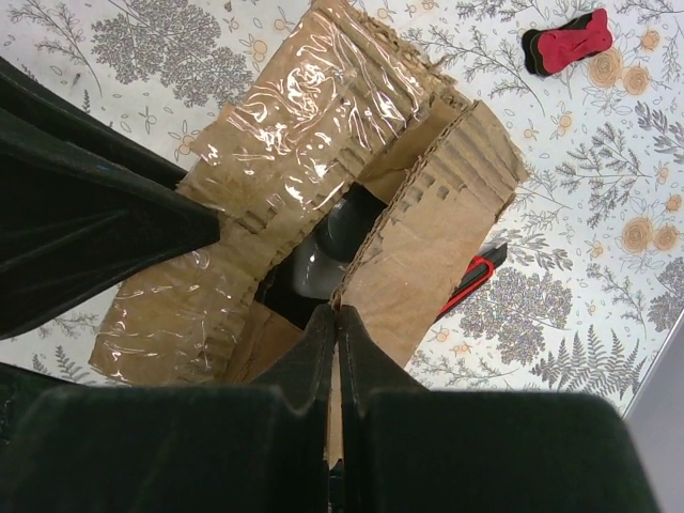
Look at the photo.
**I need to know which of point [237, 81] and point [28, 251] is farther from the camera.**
Point [237, 81]

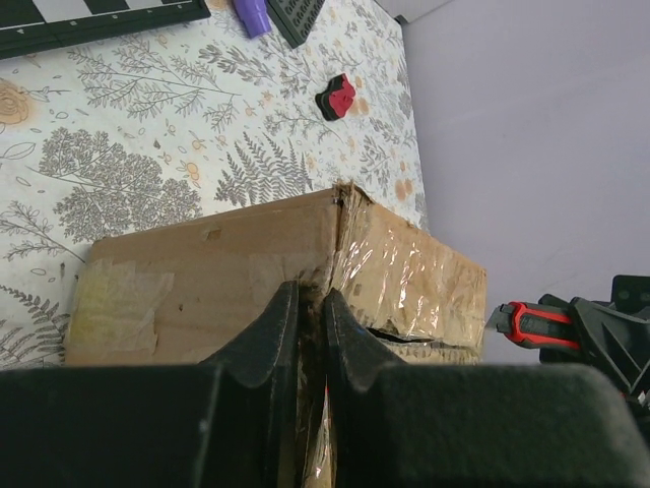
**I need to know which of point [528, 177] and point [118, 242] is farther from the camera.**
Point [528, 177]

